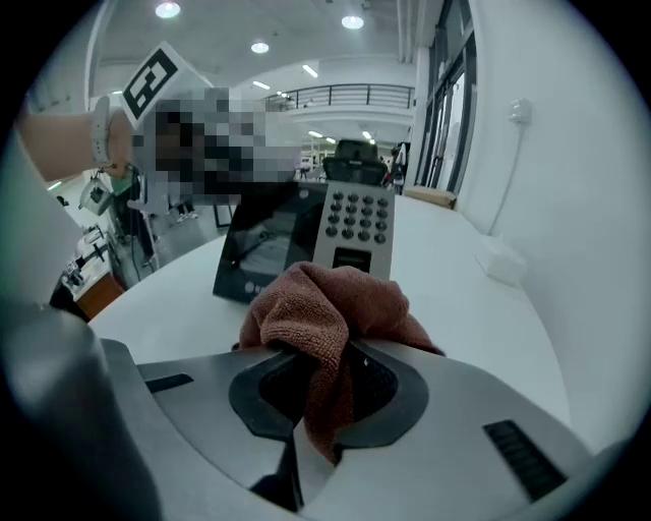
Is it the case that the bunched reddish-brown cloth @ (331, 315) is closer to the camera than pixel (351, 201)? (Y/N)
Y
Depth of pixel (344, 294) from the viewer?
0.101 metres
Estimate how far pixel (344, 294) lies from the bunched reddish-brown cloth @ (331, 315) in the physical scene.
0.017 metres
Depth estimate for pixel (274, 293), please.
0.095 metres
